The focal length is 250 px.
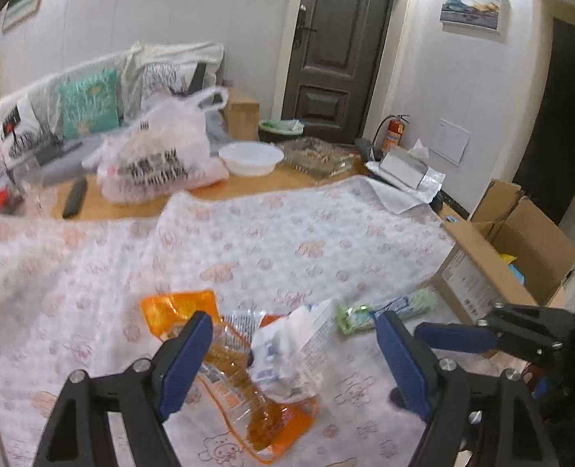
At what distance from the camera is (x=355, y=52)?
5.716 feet

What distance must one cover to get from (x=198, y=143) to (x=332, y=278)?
31.5 centimetres

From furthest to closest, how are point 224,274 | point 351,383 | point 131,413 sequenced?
1. point 224,274
2. point 351,383
3. point 131,413

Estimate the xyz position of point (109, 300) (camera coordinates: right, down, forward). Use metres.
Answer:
(-0.214, 0.077, 0.239)

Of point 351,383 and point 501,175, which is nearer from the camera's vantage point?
point 351,383

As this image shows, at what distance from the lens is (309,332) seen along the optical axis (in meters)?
0.21

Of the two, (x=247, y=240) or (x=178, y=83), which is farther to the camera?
(x=178, y=83)

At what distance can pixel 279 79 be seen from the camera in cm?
156.7

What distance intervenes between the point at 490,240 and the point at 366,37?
223.6 centimetres

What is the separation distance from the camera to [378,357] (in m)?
0.24

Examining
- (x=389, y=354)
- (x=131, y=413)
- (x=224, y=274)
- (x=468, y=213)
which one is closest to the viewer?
(x=131, y=413)

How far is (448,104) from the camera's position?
4.773 feet

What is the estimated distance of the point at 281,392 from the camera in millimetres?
160

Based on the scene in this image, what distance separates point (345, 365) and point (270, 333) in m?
0.11

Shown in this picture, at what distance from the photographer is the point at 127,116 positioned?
3.831 ft

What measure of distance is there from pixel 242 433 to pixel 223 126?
48.15 inches

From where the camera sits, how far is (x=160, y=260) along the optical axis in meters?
0.29

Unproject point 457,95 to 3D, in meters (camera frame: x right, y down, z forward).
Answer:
(1.250, -1.050, 1.348)

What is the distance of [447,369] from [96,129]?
1635mm

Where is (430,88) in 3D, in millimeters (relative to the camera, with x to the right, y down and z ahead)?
(1149, -1208, 1565)

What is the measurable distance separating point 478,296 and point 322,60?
2134 mm

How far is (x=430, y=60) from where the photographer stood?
57.56 inches

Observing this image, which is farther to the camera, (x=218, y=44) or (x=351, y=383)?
(x=218, y=44)
